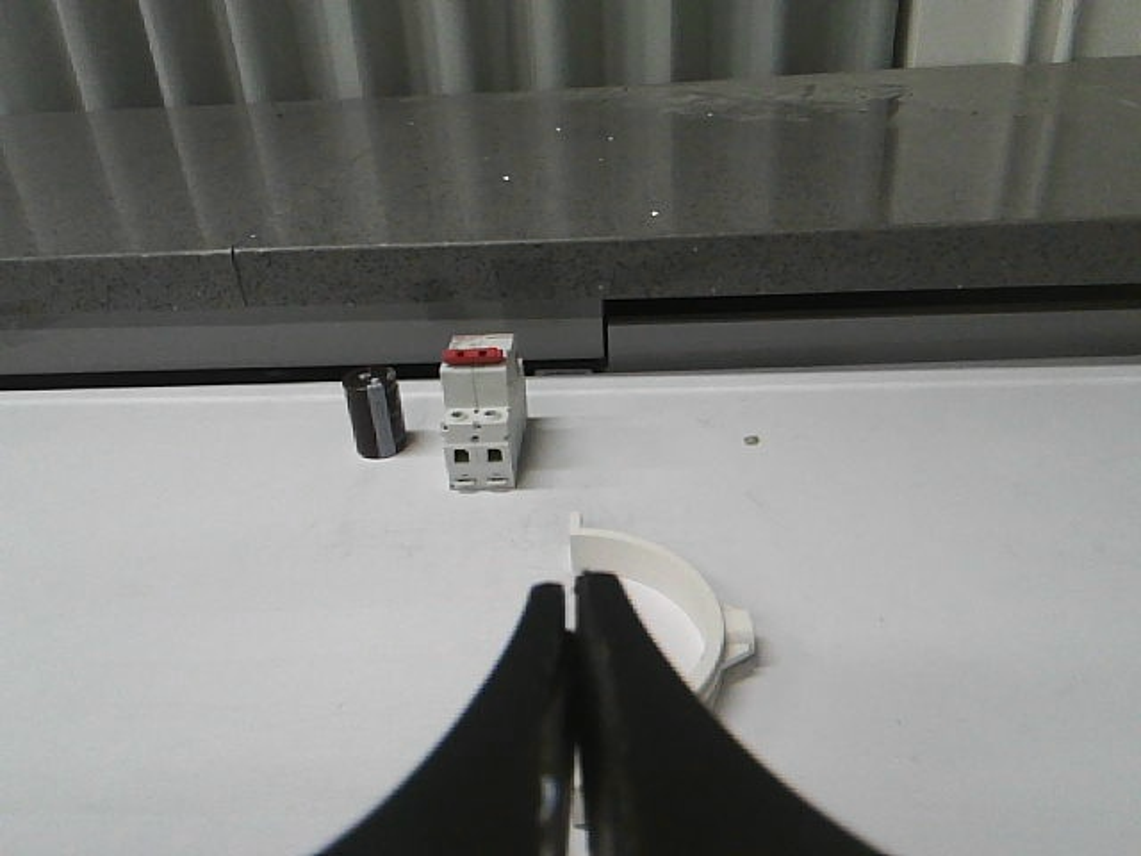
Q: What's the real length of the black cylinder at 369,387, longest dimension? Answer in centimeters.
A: Around 5 cm, longest side.
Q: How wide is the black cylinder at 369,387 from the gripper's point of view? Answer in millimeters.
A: Around 29 mm, I'd say.
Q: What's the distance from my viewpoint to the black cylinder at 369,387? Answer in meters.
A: I'd estimate 0.49 m.
